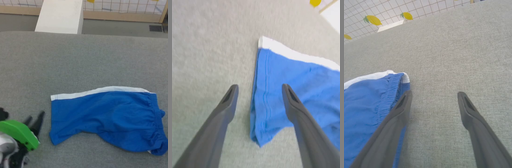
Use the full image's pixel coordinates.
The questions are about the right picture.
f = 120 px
(1) Distance of the garment near (351, 112) from the lens? A rough figure will do. Reply in plain English.
Solution: The depth at the garment near (351, 112) is 13 centimetres.
(2) Out of the spot at pixel (350, 25) and the spot at pixel (432, 10), which one is the farther away? Reply in plain English.
Solution: Between the spot at pixel (350, 25) and the spot at pixel (432, 10), the object deeper in the scene is the spot at pixel (350, 25).
(3) Depth order question: does the spot at pixel (511, 56) come after the spot at pixel (372, 29) going away from the camera? (Y/N)
Solution: N
(4) Tell me the distance between the camera and the spot at pixel (389, 23). A rough figure will do. Reply in plain English.
Solution: From the lens, the spot at pixel (389, 23) is about 85 centimetres away.
(5) farther from camera: the spot at pixel (426, 74) than the spot at pixel (387, 40)? (Y/N)
Solution: N
